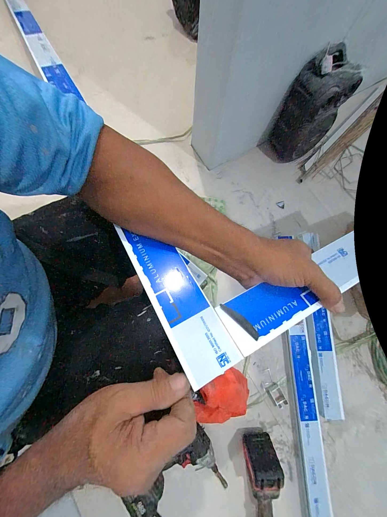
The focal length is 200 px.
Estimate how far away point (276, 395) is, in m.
0.622
